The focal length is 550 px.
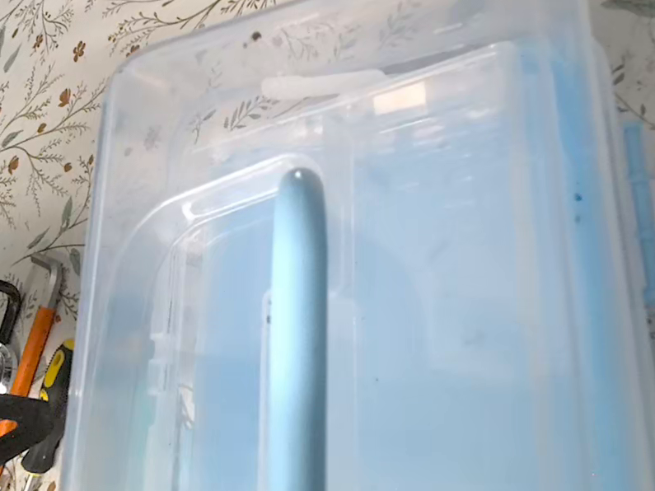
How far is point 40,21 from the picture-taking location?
50.2 cm

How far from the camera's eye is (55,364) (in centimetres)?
33.9

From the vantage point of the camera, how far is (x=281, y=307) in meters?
0.086

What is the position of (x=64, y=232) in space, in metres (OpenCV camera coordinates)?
(-0.199, -0.009, 0.407)

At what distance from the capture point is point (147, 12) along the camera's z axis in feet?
1.382

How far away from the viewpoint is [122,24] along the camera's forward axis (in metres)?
0.435

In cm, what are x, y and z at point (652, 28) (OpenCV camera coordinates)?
(13.4, -8.4, 23.9)

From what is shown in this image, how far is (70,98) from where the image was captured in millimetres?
447

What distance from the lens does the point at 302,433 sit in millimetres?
80

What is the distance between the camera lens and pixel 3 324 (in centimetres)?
40.5

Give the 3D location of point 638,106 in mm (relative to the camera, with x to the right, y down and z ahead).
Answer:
(126, -53, 234)

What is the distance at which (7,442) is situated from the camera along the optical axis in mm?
242
